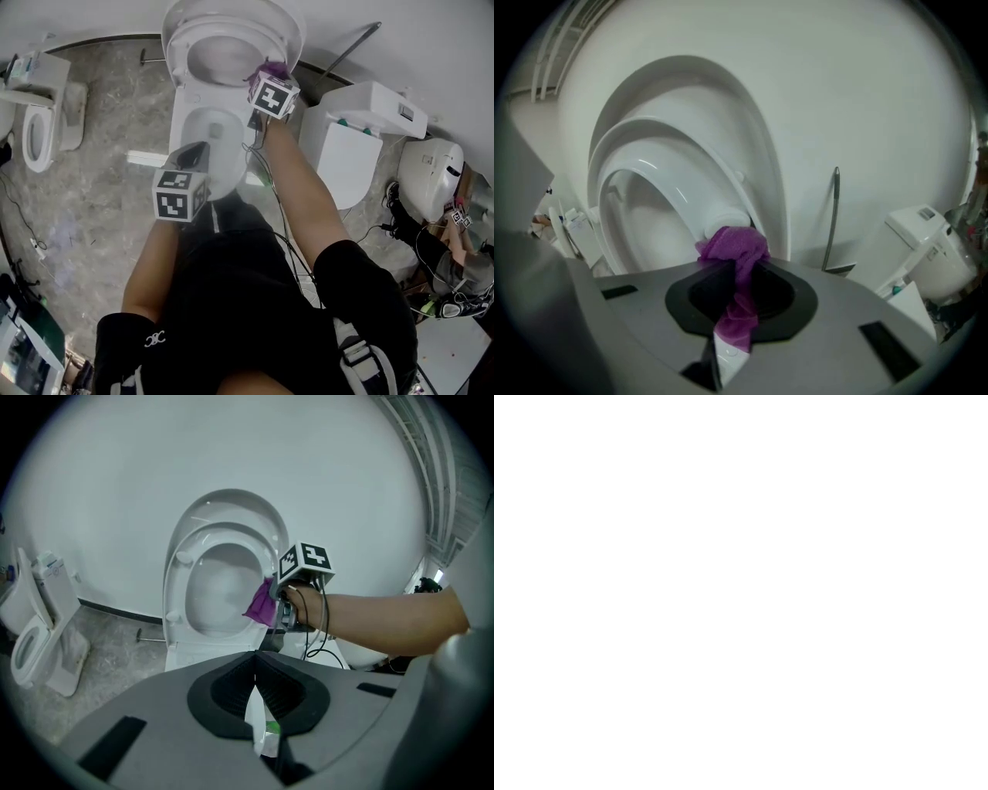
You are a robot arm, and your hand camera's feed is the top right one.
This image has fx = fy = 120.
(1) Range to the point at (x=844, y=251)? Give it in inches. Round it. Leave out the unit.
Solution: 22
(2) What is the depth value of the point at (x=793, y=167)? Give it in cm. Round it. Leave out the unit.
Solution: 40
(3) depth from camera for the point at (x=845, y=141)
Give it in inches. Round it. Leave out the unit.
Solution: 13
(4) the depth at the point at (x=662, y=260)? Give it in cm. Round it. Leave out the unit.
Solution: 20
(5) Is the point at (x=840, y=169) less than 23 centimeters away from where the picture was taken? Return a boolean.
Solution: false
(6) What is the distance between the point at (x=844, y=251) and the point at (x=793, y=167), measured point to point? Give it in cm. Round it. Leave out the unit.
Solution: 65
